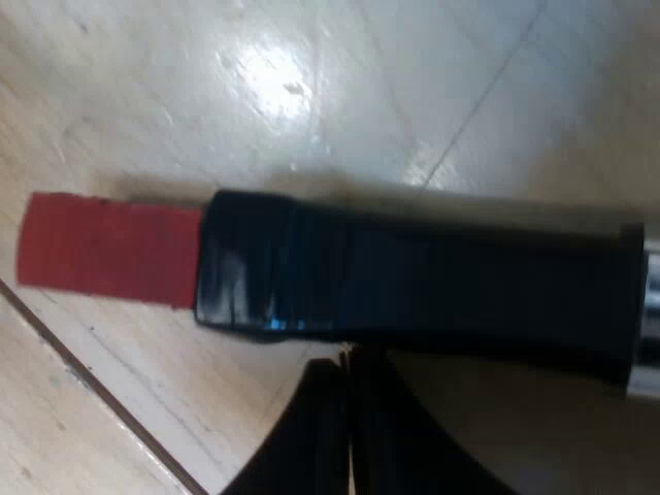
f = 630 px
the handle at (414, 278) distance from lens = 9.7 cm
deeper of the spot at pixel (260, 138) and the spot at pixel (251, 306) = the spot at pixel (260, 138)
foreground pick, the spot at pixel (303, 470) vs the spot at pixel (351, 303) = the spot at pixel (303, 470)
